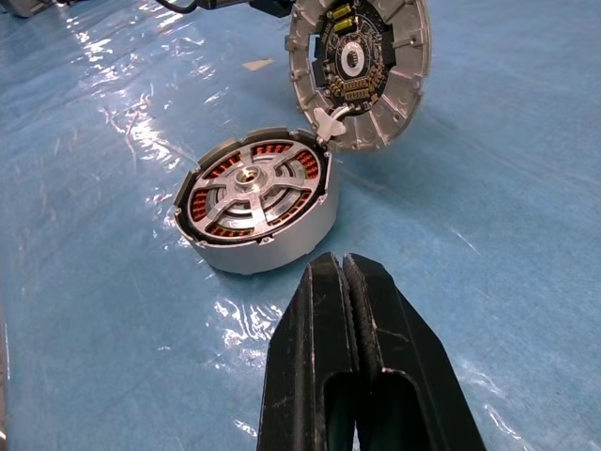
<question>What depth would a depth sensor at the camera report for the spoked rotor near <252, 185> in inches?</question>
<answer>8.2 in</answer>
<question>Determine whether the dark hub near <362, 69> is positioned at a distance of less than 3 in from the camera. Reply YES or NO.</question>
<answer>NO</answer>
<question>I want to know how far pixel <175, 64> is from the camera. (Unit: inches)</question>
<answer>17.3 in</answer>
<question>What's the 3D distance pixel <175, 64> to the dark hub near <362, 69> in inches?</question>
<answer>12.7 in</answer>
